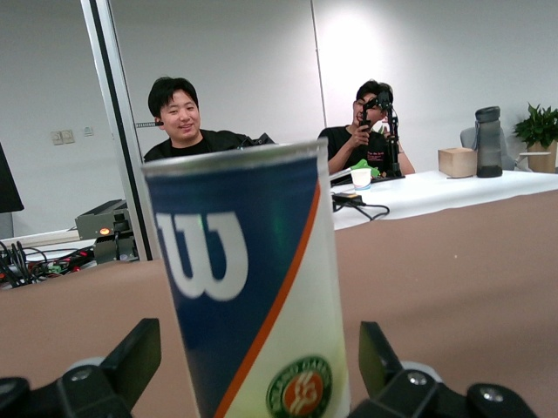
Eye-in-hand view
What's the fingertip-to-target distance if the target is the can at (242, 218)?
Roughly 82 mm.
